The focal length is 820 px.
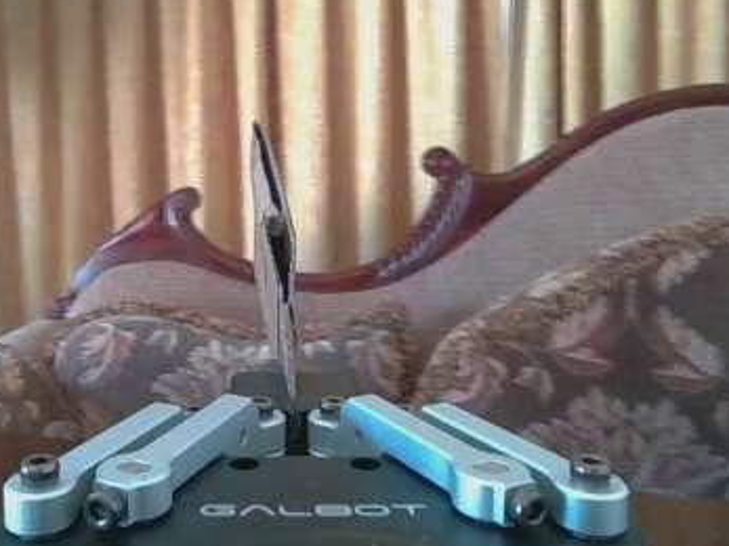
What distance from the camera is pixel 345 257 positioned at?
2.296m

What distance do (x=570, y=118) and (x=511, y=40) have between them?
0.248 meters

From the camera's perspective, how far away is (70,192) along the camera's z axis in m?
2.414

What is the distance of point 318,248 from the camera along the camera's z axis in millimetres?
2283

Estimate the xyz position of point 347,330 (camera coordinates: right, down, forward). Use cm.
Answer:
(-3.4, 10.6, 156.7)

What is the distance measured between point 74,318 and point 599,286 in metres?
0.996

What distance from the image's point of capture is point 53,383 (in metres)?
1.568

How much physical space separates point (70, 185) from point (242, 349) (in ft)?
3.782

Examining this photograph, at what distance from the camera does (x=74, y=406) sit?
61.34 inches

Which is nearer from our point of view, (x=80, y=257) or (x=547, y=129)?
(x=547, y=129)

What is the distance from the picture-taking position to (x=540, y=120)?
2.154 m

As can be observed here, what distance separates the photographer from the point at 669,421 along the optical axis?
1.376 metres

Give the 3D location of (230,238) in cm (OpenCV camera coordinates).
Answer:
(-38.5, -9.9, 233.5)

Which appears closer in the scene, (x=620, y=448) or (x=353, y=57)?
(x=620, y=448)

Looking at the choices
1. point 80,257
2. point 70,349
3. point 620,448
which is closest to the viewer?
point 620,448

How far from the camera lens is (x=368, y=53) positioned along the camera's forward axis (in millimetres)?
2182

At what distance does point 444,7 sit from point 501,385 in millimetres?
1108

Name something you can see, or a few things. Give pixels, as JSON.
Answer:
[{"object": "thin flat wrapper", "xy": [272, 253]}]
